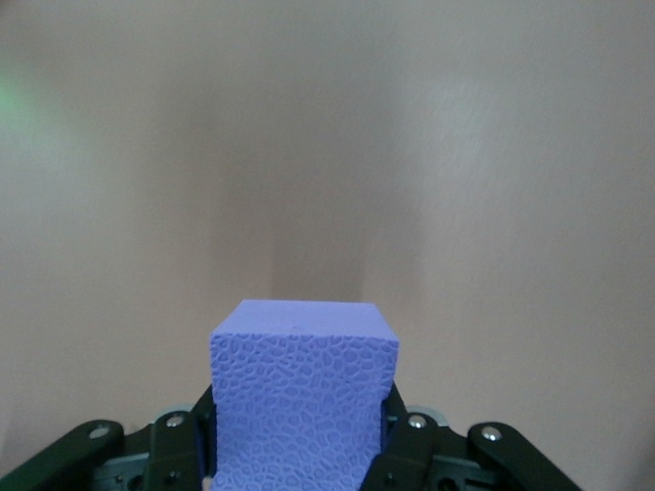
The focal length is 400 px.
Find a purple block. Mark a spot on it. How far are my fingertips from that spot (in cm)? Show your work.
Where the fingertips would meet: pixel (305, 399), depth ≈ 16.4 cm
Purple block: pixel (303, 370), depth ≈ 12.8 cm
Ahead = object depth - fingertip depth = 12.8 - 16.4 = -3.6 cm
Right of the fingertips ≈ 0.2 cm
Down from the fingertips ≈ -2.3 cm
Straight-line distance = √(ahead² + right² + down²) = √((-3.6)² + 0.2² + (-2.3)²) = 4.3 cm
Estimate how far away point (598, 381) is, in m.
0.24
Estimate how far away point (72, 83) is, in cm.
34.7
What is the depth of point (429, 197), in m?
0.28
